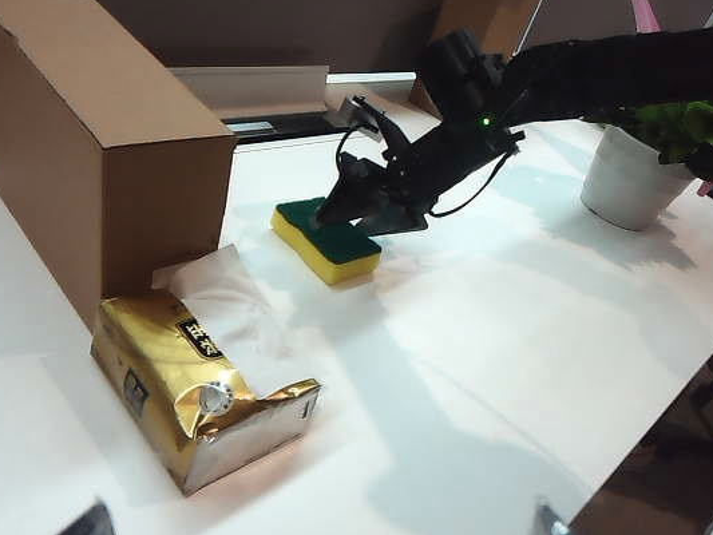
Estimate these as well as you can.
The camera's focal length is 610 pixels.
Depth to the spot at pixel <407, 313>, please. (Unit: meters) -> about 0.608 m
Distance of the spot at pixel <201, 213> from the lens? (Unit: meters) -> about 0.444 m
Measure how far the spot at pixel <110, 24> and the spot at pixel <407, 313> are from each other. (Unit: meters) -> about 0.360 m
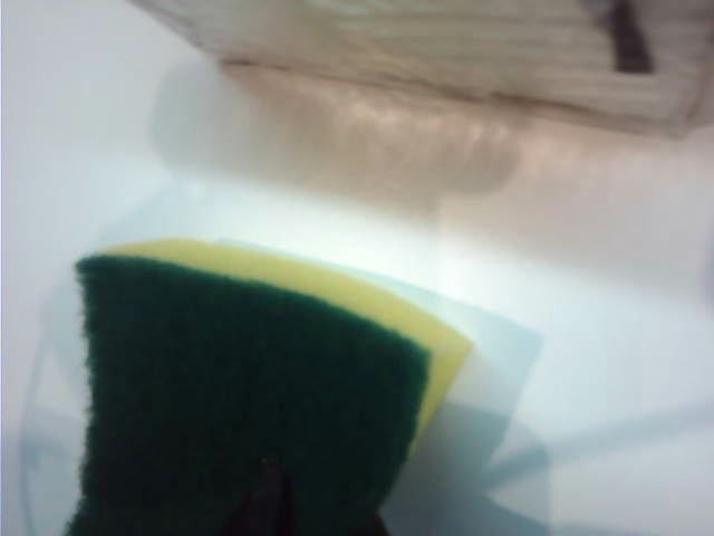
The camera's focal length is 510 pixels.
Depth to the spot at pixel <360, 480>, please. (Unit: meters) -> about 0.099 m
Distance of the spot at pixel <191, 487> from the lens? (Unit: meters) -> about 0.117 m
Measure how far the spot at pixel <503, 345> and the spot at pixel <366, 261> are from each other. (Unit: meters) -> about 0.032 m
